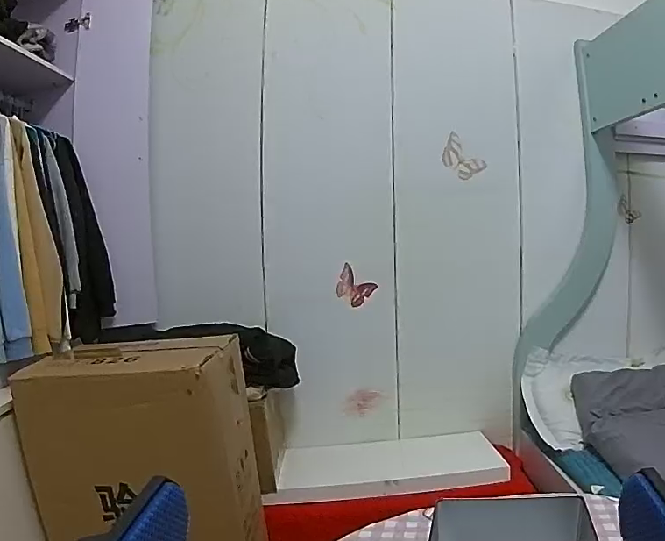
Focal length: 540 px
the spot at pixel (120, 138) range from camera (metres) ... 1.53
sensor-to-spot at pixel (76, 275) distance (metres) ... 1.33
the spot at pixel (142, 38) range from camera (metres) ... 1.52
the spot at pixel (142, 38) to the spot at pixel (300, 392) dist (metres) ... 1.22
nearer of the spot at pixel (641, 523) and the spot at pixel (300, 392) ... spot at pixel (641, 523)
